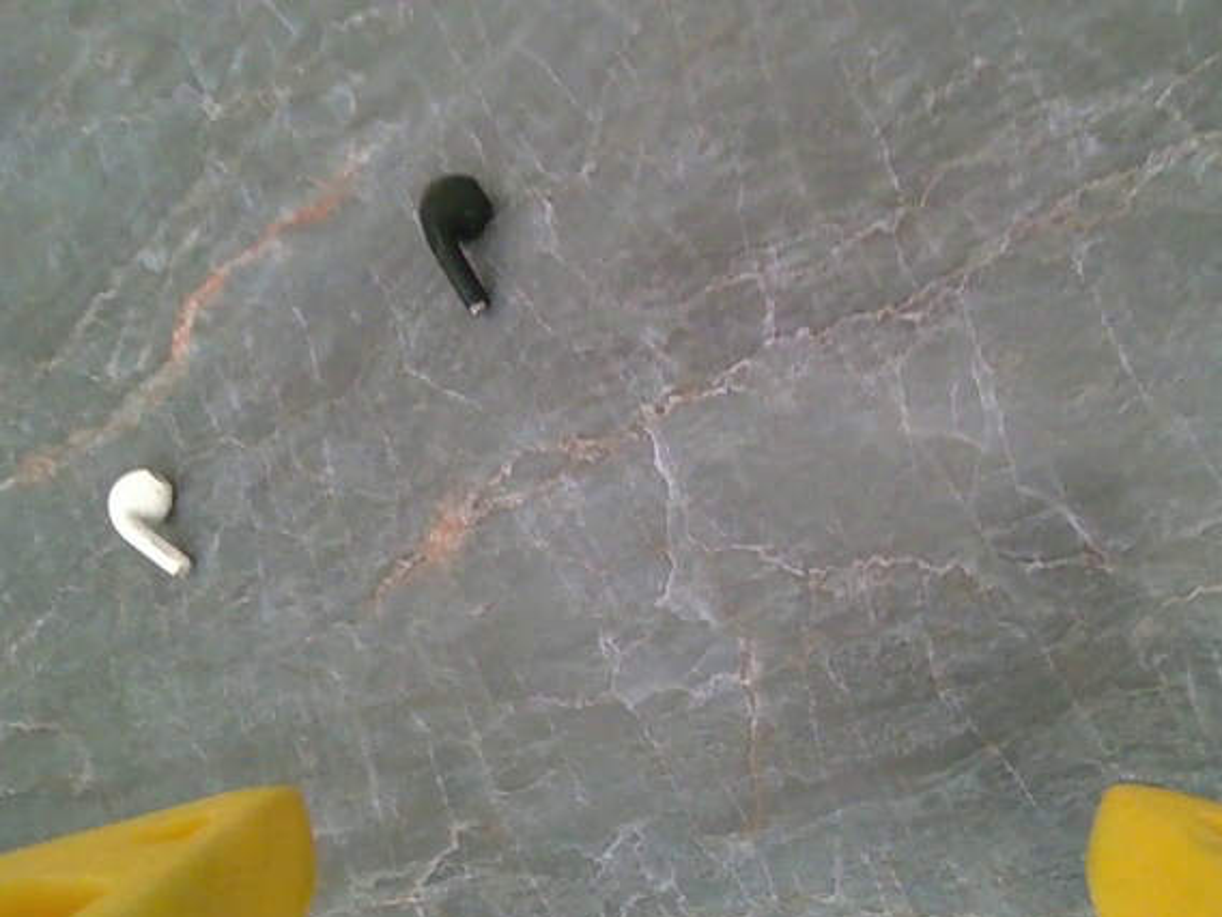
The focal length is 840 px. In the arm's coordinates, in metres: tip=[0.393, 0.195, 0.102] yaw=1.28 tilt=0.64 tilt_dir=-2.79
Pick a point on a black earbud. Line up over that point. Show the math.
Black earbud: pixel (457, 209)
Spot straight below the gripper: (868, 701)
Offset right in the picture ≈ -0.095 m
Offset up in the picture ≈ 0.112 m
Picture right, in the arm's axes = (cos(yaw), sin(yaw)) = (cos(1.28), sin(1.28)) = (0.287, 0.958)
Picture up, in the arm's axes = (-sin(yaw), cos(yaw)) = (-0.958, 0.287)
Move = offset right × picture right + offset up × picture up = -0.095 × (0.287, 0.958) + 0.112 × (-0.958, 0.287) = (-0.135, -0.059) m
New position = tip + move = (0.393, 0.195) + (-0.135, -0.059) = (0.258, 0.136) m
Distance to move = √((-0.135)² + (-0.059)²) = 0.147 m
Lined up already (within 0.02 m)? 0.147 ≥ 0.02, so no
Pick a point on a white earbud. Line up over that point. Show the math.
White earbud: pixel (140, 496)
Spot straight below the gripper: (868, 701)
Offset right in the picture ≈ -0.206 m
Offset up in the picture ≈ 0.046 m
Picture right, in the arm's axes = (cos(yaw), sin(yaw)) = (cos(1.28), sin(1.28)) = (0.287, 0.958)
Picture up, in the arm's axes = (-sin(yaw), cos(yaw)) = (-0.958, 0.287)
Move = offset right × picture right + offset up × picture up = -0.206 × (0.287, 0.958) + 0.046 × (-0.958, 0.287) = (-0.103, -0.184) m
New position = tip + move = (0.393, 0.195) + (-0.103, -0.184) = (0.290, 0.011) m
Distance to move = √((-0.103)² + (-0.184)²) = 0.211 m
Lined up already (within 0.02 m)? 0.211 ≥ 0.02, so no
